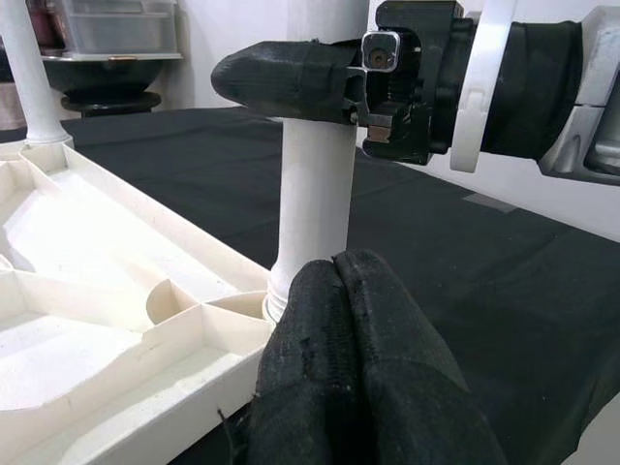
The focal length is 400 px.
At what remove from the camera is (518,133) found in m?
0.141

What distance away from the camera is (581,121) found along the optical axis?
0.132 m

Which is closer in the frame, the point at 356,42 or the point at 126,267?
the point at 356,42

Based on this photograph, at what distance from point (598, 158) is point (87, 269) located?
0.323 m

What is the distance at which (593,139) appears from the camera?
0.433ft

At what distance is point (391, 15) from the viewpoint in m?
0.135

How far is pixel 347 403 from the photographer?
0.058 metres

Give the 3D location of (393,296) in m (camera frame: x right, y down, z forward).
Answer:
(0.015, 0.012, 0.072)

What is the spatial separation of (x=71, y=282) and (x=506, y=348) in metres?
0.297

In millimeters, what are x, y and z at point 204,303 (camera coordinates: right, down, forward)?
(-63, 43, 230)

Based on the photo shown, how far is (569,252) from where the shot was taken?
0.413 meters

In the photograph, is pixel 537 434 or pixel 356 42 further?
pixel 537 434

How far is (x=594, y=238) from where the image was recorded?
44.7 centimetres

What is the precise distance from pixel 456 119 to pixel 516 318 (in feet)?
0.745

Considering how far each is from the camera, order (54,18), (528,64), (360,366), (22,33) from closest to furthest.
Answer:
(360,366), (528,64), (22,33), (54,18)

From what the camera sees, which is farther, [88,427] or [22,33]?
[22,33]

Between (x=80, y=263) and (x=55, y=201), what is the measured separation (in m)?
0.132

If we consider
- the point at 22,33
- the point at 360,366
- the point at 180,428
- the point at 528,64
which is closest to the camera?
the point at 360,366

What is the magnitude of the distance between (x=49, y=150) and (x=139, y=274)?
313mm

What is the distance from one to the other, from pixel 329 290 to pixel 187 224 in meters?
0.262

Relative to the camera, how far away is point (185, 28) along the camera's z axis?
1073mm

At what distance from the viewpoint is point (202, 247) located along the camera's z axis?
30.4 centimetres

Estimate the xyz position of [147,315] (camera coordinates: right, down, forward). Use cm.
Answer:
(-10.0, 5.2, 23.9)
